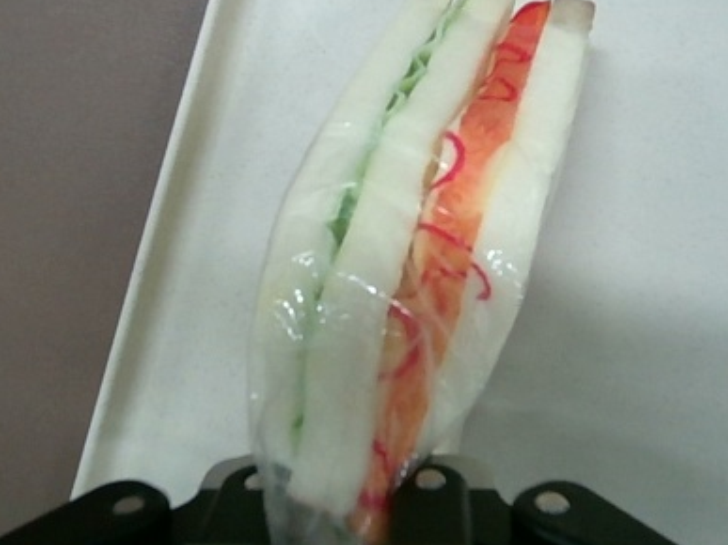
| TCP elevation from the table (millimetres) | 59 |
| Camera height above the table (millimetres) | 219 |
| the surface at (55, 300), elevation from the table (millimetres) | 0 |
